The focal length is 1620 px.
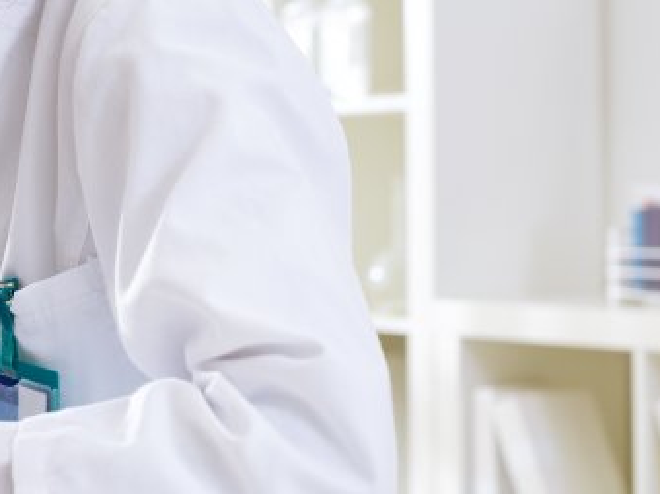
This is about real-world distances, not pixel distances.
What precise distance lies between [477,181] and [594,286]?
341 mm

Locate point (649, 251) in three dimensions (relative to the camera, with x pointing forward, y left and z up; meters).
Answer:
(2.51, -0.47, -0.01)

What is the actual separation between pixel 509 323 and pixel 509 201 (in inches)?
11.6

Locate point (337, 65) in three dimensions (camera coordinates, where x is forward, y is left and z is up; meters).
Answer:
(2.91, -0.01, 0.32)

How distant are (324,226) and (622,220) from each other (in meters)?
1.84

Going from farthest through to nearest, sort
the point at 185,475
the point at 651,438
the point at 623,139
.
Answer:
1. the point at 623,139
2. the point at 651,438
3. the point at 185,475

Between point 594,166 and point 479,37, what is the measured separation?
365mm

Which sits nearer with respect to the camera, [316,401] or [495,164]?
[316,401]

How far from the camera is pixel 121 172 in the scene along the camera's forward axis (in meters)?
1.22

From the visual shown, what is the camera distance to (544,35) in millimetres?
2842

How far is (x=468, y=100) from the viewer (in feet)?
8.90

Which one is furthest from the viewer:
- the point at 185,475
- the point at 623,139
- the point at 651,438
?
the point at 623,139

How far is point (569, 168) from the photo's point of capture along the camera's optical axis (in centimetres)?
289

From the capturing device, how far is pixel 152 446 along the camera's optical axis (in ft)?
3.46

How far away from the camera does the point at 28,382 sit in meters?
1.33

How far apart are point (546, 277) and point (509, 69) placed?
1.19 ft

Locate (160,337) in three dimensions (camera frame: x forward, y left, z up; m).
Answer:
(1.15, 0.12, -0.06)

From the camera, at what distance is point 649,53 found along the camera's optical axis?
2.90 metres

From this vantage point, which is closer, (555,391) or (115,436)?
(115,436)

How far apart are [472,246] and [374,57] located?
644 mm

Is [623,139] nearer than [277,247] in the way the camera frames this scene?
No

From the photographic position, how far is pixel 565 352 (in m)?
2.79

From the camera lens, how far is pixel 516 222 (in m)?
2.80
